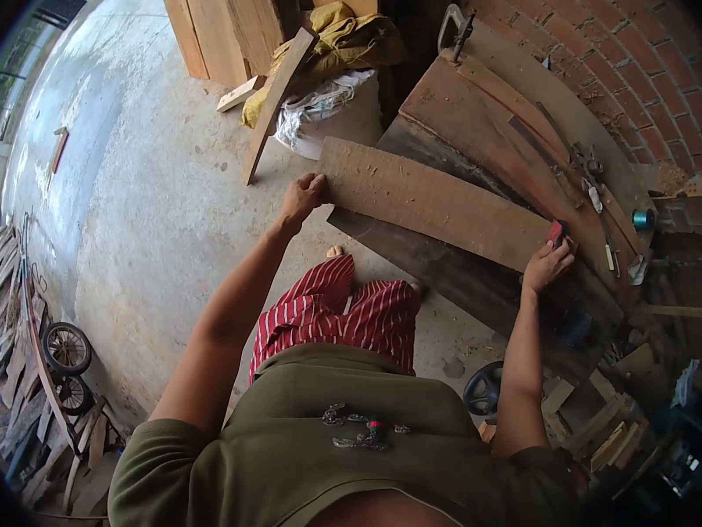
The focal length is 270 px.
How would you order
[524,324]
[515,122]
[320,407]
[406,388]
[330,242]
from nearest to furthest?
[320,407], [406,388], [524,324], [515,122], [330,242]

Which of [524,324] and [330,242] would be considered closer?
[524,324]

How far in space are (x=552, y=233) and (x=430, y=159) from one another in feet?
0.994

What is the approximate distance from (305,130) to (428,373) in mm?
1319

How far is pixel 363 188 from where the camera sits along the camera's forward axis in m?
0.499

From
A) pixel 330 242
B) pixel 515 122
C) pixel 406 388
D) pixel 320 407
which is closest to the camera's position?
pixel 320 407

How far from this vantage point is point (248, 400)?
18.9 cm

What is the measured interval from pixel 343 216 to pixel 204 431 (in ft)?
1.427

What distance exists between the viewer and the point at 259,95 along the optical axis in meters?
0.783

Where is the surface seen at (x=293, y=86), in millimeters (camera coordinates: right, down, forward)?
(-184, -551, 696)

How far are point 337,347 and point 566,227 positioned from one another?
0.566 metres

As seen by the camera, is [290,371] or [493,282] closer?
[290,371]

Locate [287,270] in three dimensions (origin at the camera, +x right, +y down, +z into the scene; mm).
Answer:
(-313, 32, 1298)

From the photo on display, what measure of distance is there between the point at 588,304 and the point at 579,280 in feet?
0.283

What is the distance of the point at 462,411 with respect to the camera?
213 millimetres

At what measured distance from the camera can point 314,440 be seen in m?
0.163

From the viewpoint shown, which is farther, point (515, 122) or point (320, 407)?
point (515, 122)

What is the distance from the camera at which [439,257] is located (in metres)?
0.527

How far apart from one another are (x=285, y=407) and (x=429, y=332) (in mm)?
1231

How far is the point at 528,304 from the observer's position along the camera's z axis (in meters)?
0.423

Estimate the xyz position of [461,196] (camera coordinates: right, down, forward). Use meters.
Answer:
(0.214, -0.131, 0.482)

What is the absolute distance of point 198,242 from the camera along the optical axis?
1319mm

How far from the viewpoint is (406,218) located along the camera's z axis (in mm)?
506
